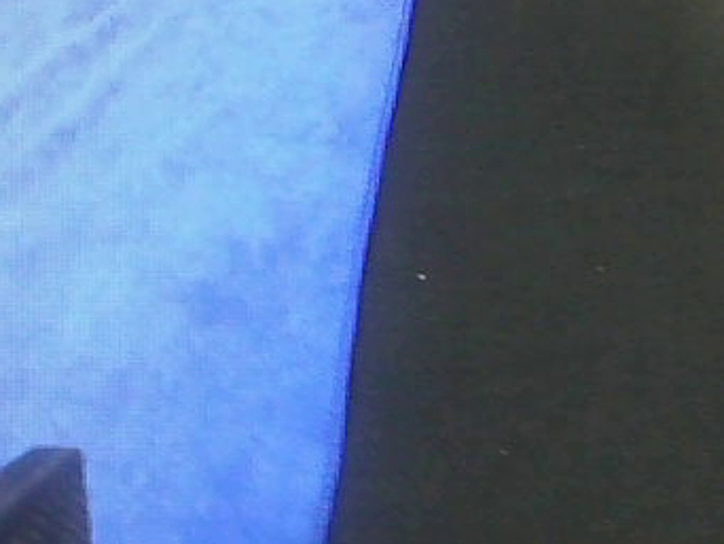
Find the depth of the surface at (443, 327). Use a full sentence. Looking through the camera, the surface at (443, 327) is about 13.5 in away.
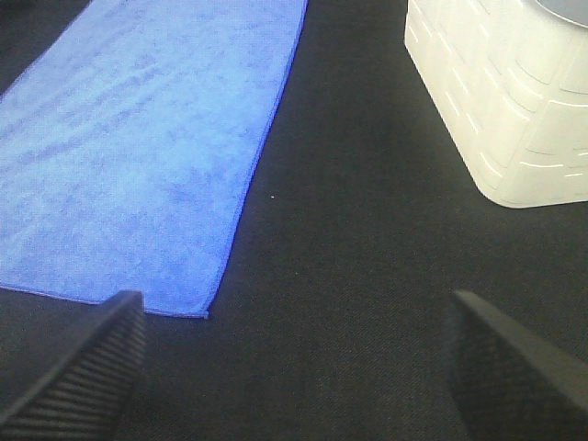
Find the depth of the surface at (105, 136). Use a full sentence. Looking through the camera, the surface at (105, 136) is about 16.2 in away.
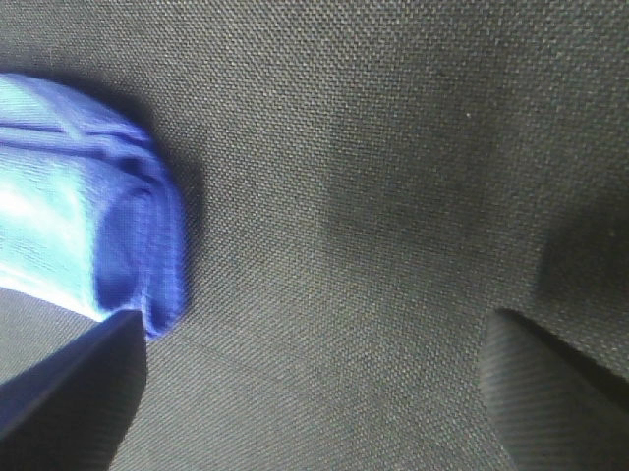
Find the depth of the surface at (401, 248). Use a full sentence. Looking through the camera, the surface at (401, 248) is about 5.9 in away.
